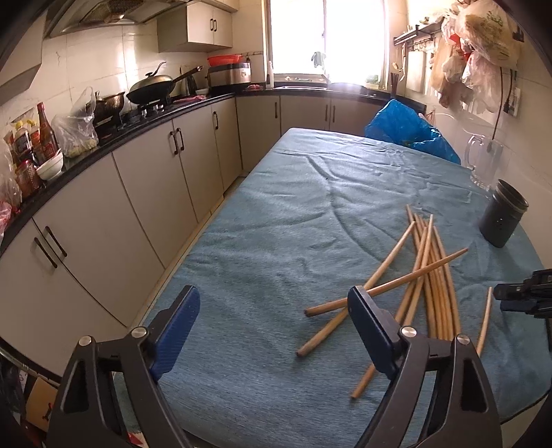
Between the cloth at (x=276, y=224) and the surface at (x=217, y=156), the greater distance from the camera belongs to the surface at (x=217, y=156).
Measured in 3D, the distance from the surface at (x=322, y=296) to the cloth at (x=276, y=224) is 111 mm.
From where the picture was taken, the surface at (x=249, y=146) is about 1670 mm away.
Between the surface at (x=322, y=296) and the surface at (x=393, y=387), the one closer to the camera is the surface at (x=393, y=387).
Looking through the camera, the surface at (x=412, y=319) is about 158 mm away.
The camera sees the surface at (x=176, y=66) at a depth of 1255 mm.
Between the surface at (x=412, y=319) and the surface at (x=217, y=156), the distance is 1455 mm.
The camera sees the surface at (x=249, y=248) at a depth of 232 mm.
